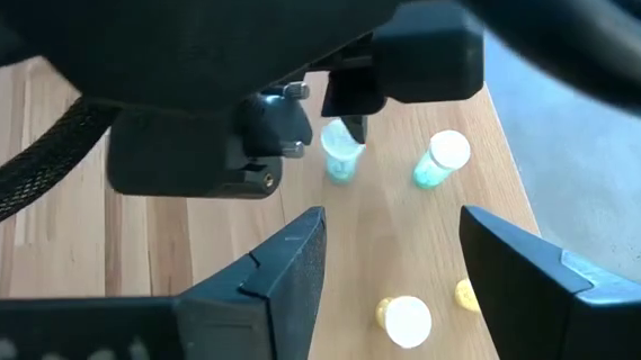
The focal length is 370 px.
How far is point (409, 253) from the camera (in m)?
0.28
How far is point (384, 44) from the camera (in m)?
0.13
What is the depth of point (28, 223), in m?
0.39
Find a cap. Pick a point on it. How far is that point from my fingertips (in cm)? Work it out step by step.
Where the fingertips would meet: pixel (399, 219), depth ~ 10.9 cm
Cap: pixel (448, 141), depth ~ 24.3 cm
Ahead = object depth - fingertip depth = 24.3 - 10.9 = 13.4 cm
Right of the fingertips ~ 4.6 cm
Down from the fingertips ~ -2.9 cm
Total distance = sqrt(ahead**2 + right**2 + down**2) = sqrt(13.4**2 + 4.6**2 + (-2.9)**2) = 14.5 cm
